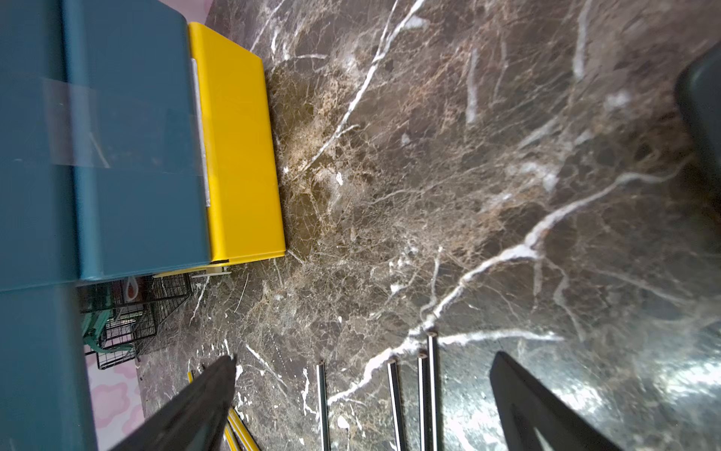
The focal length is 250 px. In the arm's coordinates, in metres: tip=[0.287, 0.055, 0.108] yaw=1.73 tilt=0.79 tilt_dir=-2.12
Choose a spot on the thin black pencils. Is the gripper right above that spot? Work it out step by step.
Thin black pencils: pixel (394, 390)
Spot straight below the gripper: (447, 307)
Offset right in the image ~ -0.041 m
Offset up in the image ~ -0.066 m
Image right, in the arm's axes = (cos(yaw), sin(yaw)) = (cos(1.73), sin(1.73)) = (-0.159, 0.987)
Image up, in the arm's axes = (-sin(yaw), cos(yaw)) = (-0.987, -0.159)
Move = offset right * image right + offset up * image up = -0.041 * (-0.159, 0.987) + (-0.066) * (-0.987, -0.159) = (0.072, -0.030) m
Target = tip + move = (0.287, 0.055) + (0.072, -0.030) = (0.359, 0.025) m
Length of the move = sqrt(0.072**2 + (-0.030)**2) = 0.078 m
Lined up (within 0.02 m)? 0.078 >= 0.02, so no
